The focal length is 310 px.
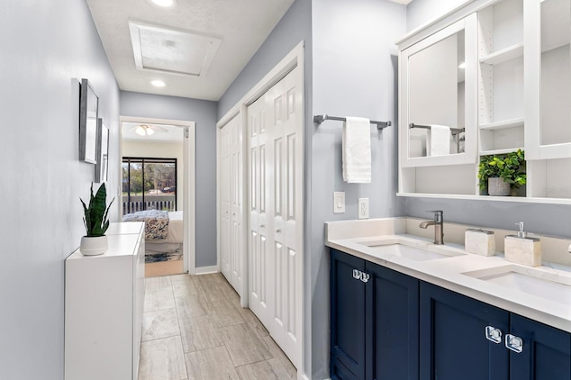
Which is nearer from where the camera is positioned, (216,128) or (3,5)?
(3,5)

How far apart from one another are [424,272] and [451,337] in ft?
0.77

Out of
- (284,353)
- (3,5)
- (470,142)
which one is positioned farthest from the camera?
(284,353)

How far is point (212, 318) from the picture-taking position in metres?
2.88

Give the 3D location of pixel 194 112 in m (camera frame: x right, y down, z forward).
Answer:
(-1.25, -1.08, 4.33)

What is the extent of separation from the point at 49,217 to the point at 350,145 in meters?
1.51

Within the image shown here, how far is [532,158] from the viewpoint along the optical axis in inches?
50.9

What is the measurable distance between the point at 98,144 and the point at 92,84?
0.43 m

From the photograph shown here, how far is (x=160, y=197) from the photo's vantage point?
8.93 m

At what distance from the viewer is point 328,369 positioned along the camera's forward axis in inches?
74.6

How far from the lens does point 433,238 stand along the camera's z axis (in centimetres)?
191

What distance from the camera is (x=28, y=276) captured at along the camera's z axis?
109cm

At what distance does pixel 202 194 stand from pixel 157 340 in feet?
7.34

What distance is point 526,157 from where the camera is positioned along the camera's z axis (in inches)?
51.9

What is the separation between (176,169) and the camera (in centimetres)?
906

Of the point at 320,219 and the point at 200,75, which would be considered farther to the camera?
the point at 200,75

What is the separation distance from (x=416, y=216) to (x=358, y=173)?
0.57 metres

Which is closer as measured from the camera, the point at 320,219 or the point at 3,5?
the point at 3,5

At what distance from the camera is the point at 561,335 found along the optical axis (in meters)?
0.82

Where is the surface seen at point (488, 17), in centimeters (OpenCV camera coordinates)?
(100, -85, 154)

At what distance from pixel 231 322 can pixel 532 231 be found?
2324mm

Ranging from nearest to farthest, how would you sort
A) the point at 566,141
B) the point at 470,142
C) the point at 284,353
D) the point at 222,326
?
the point at 566,141, the point at 470,142, the point at 284,353, the point at 222,326

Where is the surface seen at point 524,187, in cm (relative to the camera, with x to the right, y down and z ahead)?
(109, -1, 142)
